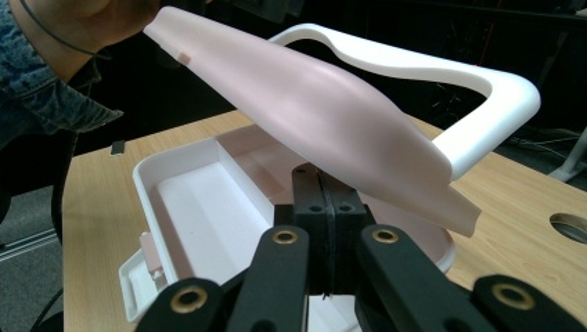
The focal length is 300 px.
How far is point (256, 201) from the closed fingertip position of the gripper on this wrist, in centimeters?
13.0

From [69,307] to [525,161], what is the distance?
6.291 feet

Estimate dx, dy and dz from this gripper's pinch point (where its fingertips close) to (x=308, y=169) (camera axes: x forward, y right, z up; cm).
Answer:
(0.3, -0.3, 0.7)

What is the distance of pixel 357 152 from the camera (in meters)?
0.081

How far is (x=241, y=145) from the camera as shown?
304 mm

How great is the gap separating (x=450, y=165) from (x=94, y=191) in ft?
1.590

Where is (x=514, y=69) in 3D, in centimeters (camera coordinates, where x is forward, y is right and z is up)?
(173.3, 129.2, 56.5)

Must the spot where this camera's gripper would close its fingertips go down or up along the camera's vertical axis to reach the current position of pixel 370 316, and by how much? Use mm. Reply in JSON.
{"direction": "down", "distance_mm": 27}

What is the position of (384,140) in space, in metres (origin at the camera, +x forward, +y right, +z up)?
(0.081, 0.025, 0.007)

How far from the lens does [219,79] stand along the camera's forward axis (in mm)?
105

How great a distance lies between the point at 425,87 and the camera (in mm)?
1702

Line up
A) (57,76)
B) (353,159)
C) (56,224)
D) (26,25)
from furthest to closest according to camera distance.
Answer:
(56,224) → (57,76) → (26,25) → (353,159)

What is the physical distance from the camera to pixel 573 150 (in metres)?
1.336

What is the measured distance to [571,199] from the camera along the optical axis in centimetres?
38.9

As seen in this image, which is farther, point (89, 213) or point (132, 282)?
point (89, 213)

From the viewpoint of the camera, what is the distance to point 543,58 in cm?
163.5

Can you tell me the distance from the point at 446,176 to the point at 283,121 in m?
0.056

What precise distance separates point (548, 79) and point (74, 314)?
226.4cm

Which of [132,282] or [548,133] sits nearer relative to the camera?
[132,282]

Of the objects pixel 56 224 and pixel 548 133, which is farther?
pixel 548 133

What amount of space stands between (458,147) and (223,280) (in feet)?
0.512

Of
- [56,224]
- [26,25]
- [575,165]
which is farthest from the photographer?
[575,165]

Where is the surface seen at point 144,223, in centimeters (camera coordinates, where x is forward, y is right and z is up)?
(38.3, -18.9, -7.3)

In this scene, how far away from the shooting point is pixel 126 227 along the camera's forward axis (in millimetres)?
378

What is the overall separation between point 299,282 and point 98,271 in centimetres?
35.3

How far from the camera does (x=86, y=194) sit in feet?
1.422

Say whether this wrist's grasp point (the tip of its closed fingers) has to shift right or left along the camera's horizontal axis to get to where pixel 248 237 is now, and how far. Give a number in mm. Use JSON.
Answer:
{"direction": "left", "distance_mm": 41}
